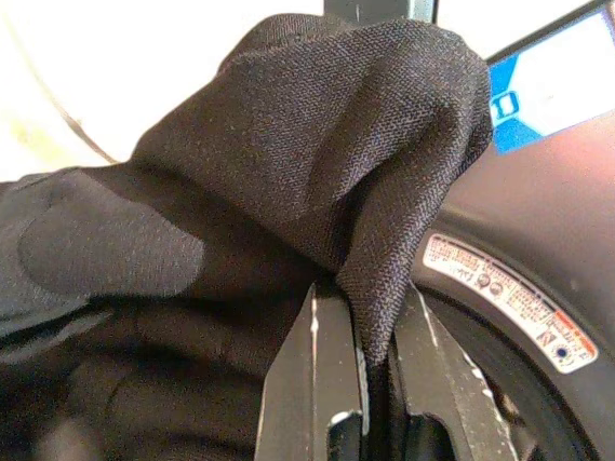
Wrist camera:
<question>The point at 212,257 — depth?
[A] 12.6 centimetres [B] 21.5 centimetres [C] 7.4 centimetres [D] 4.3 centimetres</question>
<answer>[A]</answer>
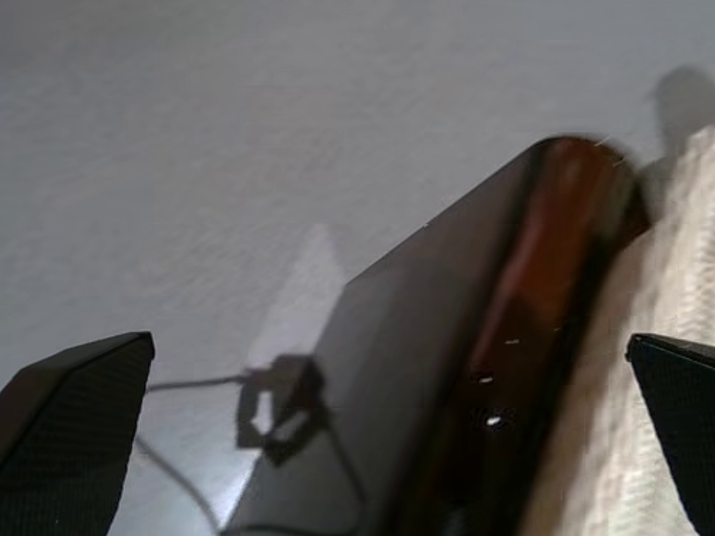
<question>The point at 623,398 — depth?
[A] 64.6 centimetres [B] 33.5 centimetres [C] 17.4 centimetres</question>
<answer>[C]</answer>
